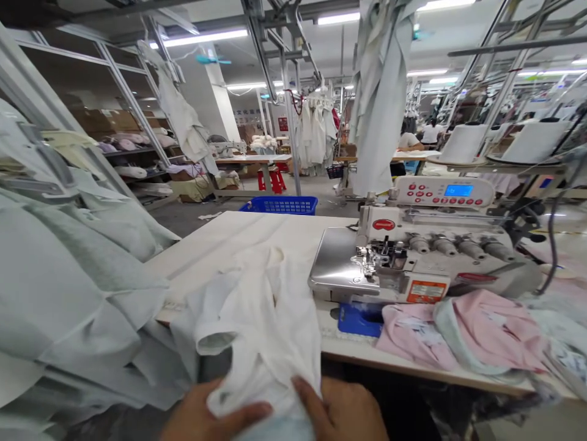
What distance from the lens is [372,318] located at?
37.2 centimetres

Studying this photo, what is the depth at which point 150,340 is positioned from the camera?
0.397 m

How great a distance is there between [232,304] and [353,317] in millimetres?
223

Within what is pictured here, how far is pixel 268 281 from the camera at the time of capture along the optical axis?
419 millimetres

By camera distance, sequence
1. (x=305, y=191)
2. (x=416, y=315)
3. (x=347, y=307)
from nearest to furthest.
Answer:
(x=416, y=315) < (x=347, y=307) < (x=305, y=191)

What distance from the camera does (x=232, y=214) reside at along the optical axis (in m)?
0.819

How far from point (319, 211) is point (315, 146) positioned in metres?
1.133

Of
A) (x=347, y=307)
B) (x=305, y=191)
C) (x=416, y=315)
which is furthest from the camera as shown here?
(x=305, y=191)

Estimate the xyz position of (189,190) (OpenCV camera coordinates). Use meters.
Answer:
(-1.539, -0.589, 3.080)

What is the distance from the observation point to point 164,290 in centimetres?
37.8

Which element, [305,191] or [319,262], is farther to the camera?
[305,191]

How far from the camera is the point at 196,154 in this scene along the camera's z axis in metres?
1.722

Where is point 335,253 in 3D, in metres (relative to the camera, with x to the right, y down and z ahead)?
(0.086, 0.087, 0.382)

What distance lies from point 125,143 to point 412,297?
4.434m

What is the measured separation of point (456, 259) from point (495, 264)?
0.059 metres

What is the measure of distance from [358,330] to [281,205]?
2.047 meters

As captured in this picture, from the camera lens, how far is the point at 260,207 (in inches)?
90.33

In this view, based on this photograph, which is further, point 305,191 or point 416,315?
point 305,191

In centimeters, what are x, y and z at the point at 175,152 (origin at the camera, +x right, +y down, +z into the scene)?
(-233.3, -179.7, 413.1)

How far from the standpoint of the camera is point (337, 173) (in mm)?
2371

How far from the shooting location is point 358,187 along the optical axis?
104.5 cm

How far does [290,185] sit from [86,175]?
10.826 feet
